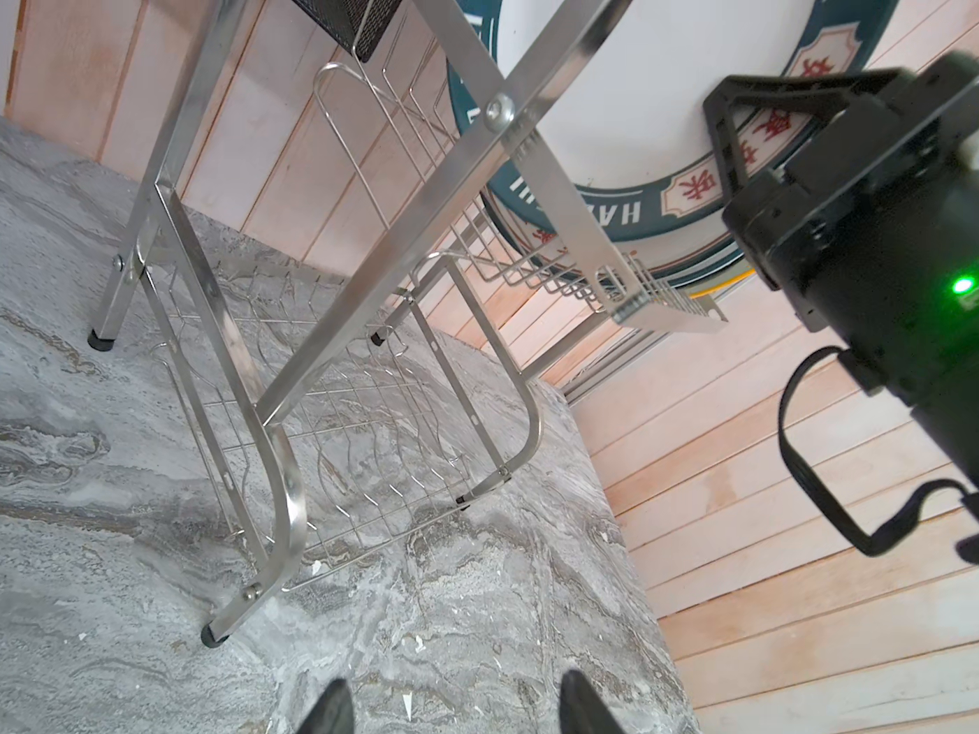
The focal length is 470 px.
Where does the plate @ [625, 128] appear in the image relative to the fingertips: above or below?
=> above
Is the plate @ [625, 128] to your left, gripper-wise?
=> no
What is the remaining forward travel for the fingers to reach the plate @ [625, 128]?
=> around 202mm
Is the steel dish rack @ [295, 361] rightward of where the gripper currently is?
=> no
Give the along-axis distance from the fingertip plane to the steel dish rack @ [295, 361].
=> around 148mm
